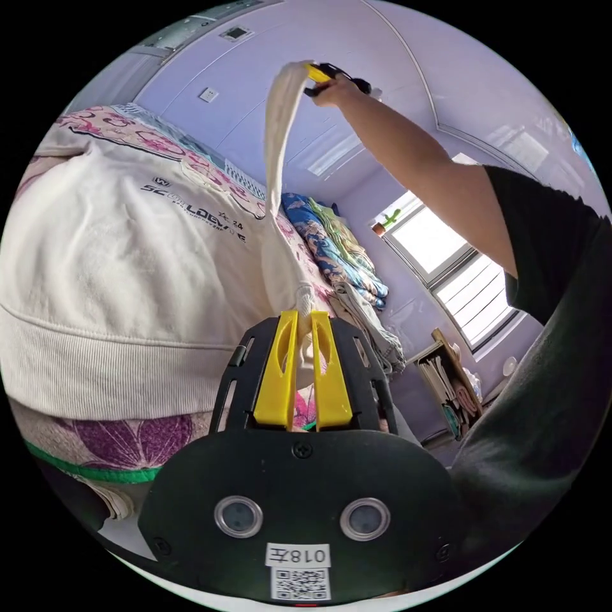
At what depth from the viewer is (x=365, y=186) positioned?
1.85m

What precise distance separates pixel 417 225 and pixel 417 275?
555 mm

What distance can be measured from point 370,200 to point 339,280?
1499mm

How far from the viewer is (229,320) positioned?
0.22 metres

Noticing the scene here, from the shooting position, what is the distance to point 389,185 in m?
1.68

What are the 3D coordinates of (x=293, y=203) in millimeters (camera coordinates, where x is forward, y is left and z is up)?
(1457, 134, 983)

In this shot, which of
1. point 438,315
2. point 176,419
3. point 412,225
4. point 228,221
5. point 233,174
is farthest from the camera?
point 412,225

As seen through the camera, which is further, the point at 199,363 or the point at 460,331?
the point at 460,331

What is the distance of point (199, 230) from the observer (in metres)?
0.31

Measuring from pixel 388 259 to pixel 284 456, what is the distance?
179.3 centimetres

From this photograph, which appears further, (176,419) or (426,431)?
(426,431)

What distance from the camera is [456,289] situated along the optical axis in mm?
1435

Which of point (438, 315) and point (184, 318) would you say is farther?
point (438, 315)

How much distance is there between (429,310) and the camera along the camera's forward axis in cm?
131.2

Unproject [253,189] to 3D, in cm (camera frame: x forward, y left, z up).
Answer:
(117.1, 42.9, 95.2)

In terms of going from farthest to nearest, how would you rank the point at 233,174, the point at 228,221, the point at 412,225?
the point at 412,225
the point at 233,174
the point at 228,221

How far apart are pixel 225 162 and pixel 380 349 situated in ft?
5.41

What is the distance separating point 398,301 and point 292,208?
4.049 feet

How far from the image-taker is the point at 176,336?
6.23 inches

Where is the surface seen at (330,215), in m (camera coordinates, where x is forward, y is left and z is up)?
(1.620, -0.220, 0.949)

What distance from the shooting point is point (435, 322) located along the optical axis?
1269 mm

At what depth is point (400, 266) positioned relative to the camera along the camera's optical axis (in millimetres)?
1503

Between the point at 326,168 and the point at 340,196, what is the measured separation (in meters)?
0.43
